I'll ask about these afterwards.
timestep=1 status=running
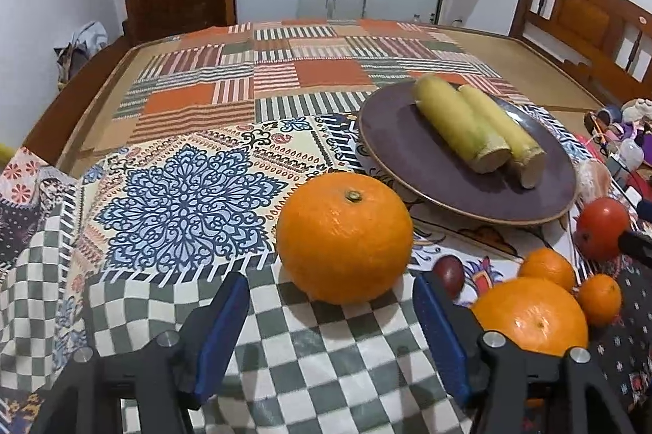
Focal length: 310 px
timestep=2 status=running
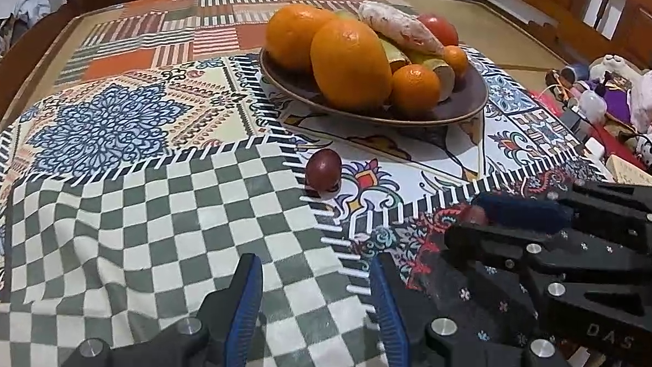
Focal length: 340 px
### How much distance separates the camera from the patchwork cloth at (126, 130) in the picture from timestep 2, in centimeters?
It's roughly 22.2 cm from the lens.

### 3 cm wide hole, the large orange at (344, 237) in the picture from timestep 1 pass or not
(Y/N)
N

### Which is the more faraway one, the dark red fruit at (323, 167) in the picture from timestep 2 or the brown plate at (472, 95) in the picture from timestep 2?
My answer is the brown plate.

